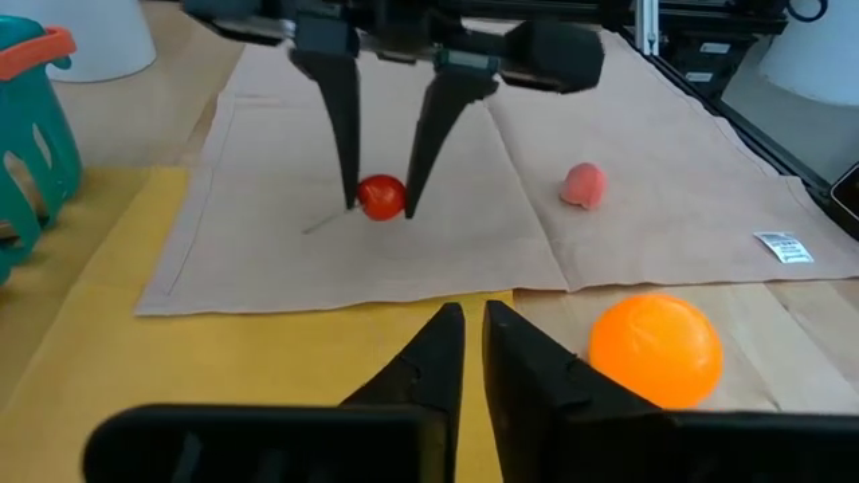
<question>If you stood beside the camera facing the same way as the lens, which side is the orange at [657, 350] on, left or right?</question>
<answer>Right.</answer>
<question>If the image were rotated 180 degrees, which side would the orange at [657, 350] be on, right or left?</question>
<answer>Left.</answer>
